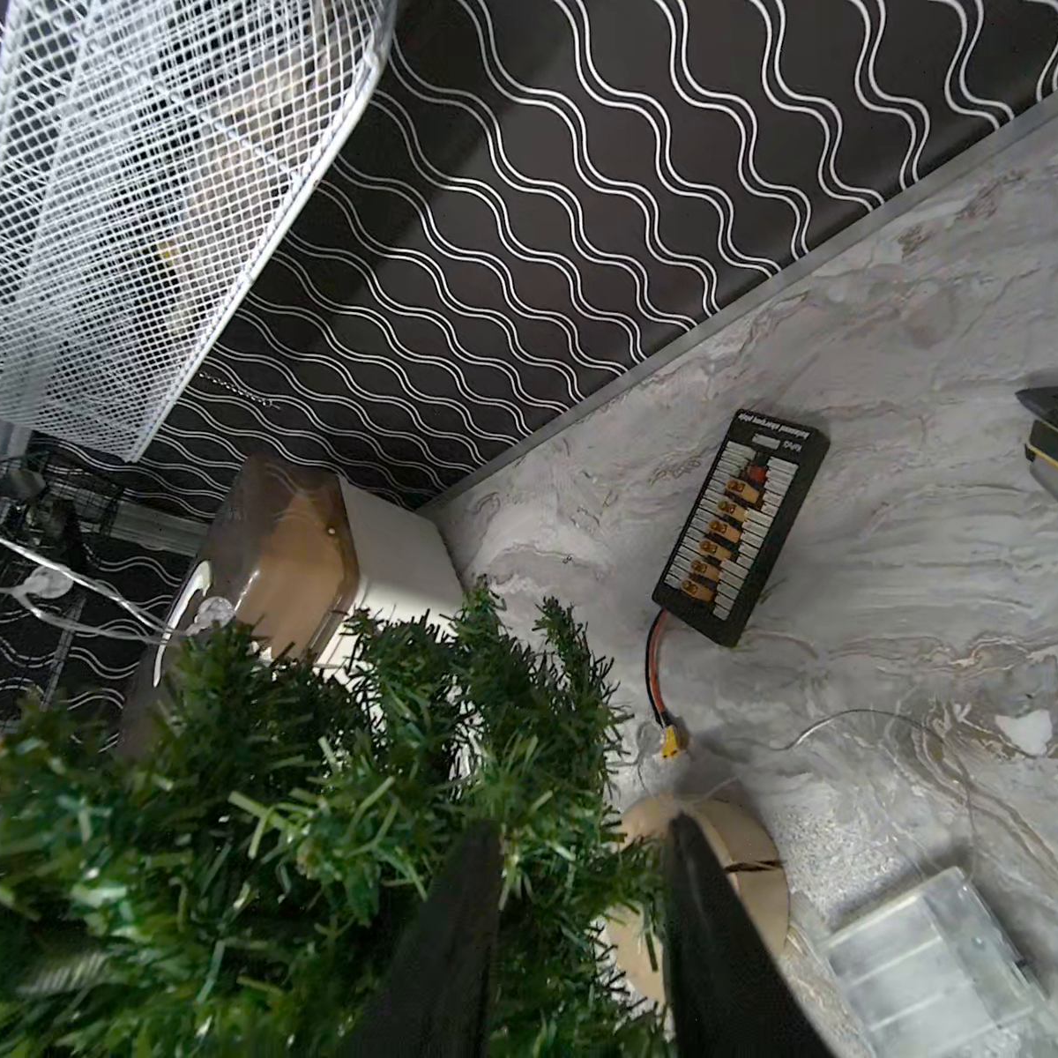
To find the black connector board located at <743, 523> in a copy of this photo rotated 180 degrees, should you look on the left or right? Left.
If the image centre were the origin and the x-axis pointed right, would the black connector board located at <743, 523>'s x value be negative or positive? Positive.
